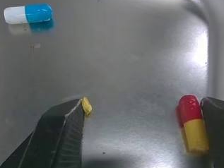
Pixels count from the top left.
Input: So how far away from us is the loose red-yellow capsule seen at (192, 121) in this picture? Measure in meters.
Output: 0.100 meters
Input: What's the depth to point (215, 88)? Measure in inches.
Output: 4.1 inches
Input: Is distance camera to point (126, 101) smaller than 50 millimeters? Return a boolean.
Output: false
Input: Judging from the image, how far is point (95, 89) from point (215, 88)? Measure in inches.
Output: 1.8 inches
